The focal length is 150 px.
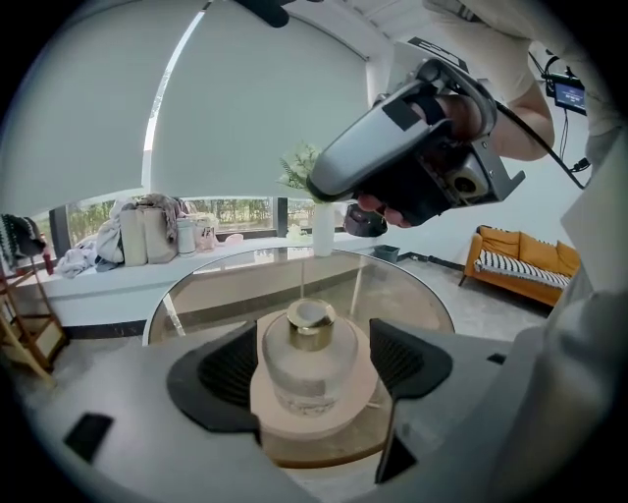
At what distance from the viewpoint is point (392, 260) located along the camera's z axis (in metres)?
1.28

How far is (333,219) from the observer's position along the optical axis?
1.612 feet

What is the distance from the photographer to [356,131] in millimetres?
90

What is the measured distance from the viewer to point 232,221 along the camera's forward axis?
3.370 feet

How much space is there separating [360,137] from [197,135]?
102.4 centimetres

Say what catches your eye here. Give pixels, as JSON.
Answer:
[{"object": "jar", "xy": [312, 334]}]

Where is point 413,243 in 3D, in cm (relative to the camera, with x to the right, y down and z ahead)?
(148.0, -10.3, 201.2)

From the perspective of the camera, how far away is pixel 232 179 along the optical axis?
2.528ft

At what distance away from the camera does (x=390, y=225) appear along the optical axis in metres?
1.49

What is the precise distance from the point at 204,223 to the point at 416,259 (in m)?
2.45

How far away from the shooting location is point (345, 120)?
1085 millimetres

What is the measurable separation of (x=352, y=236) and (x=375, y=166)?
4.178 feet

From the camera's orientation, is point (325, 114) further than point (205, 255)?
Yes

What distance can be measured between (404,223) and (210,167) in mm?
987

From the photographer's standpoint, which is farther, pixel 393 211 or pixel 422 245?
pixel 422 245

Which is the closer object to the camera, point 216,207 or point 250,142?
point 250,142

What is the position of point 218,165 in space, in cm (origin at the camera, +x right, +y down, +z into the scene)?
(-56.4, -49.0, 70.3)

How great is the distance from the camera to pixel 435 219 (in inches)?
71.27
